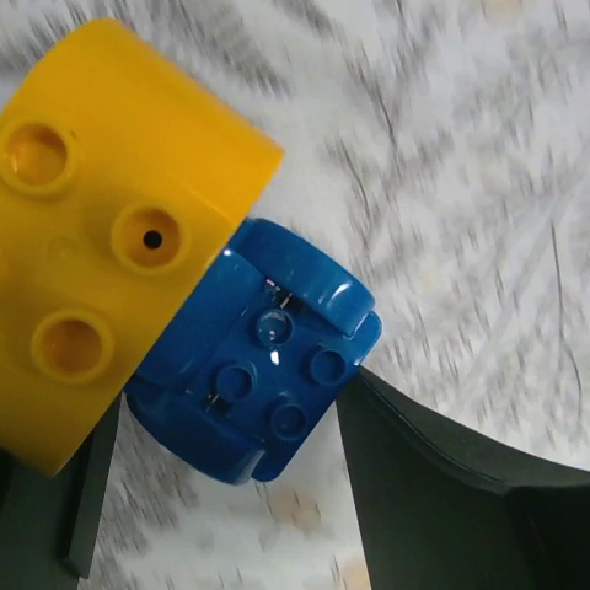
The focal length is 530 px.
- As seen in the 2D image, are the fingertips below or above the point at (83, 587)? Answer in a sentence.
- In the 2D image, the fingertips are above the point at (83, 587).
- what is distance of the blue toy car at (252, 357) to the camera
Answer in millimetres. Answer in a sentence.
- Relative to the camera, the blue toy car at (252, 357) sits at a depth of 113 millimetres.
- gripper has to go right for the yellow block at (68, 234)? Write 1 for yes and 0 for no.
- 0
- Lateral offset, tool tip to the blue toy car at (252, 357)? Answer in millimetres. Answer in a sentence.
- Measured sideways from the fingers, the position of the blue toy car at (252, 357) is 6 millimetres to the right.
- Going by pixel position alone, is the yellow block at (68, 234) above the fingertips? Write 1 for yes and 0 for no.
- 1.
